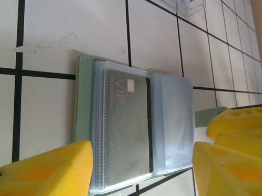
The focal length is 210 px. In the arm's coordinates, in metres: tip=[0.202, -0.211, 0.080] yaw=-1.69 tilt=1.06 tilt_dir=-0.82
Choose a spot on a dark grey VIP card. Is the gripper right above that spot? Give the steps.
Dark grey VIP card: pixel (127, 126)
Where the gripper would land: (60, 145)
Offset right in the picture ≈ 0.050 m
Offset up in the picture ≈ 0.014 m
Picture right, in the arm's axes = (cos(yaw), sin(yaw)) = (cos(-1.69), sin(-1.69)) = (-0.119, -0.993)
Picture up, in the arm's axes = (-sin(yaw), cos(yaw)) = (0.993, -0.119)
Move = offset right × picture right + offset up × picture up = 0.050 × (-0.119, -0.993) + 0.014 × (0.993, -0.119) = (0.008, -0.051) m
Target = tip + move = (0.202, -0.211) + (0.008, -0.051) = (0.210, -0.262) m
Length of the move = √(0.008² + (-0.051)²) = 0.052 m
Lined up (within 0.02 m)? 0.052 ≥ 0.02, so no
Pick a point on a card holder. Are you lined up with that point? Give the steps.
Card holder: pixel (174, 121)
Where the gripper would land: (60, 145)
Offset right in the picture ≈ 0.120 m
Offset up in the picture ≈ 0.020 m
Picture right, in the arm's axes = (cos(yaw), sin(yaw)) = (cos(-1.69), sin(-1.69)) = (-0.119, -0.993)
Picture up, in the arm's axes = (-sin(yaw), cos(yaw)) = (0.993, -0.119)
Move = offset right × picture right + offset up × picture up = 0.120 × (-0.119, -0.993) + 0.020 × (0.993, -0.119) = (0.006, -0.122) m
Target = tip + move = (0.202, -0.211) + (0.006, -0.122) = (0.208, -0.333) m
Length of the move = √(0.006² + (-0.122)²) = 0.122 m
Lined up (within 0.02 m)? 0.122 ≥ 0.02, so no
